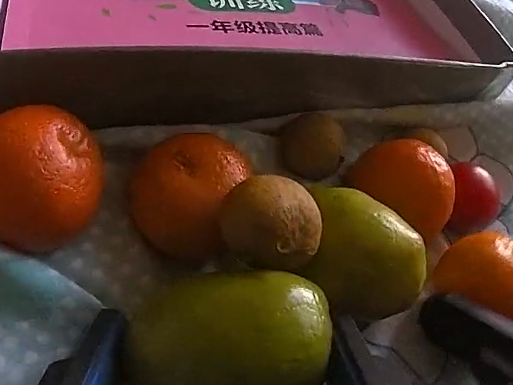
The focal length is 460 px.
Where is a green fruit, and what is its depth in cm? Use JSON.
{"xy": [216, 347], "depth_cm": 9.4}
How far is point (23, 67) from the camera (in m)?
0.112
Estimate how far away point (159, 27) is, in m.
0.172
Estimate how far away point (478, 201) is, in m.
0.162
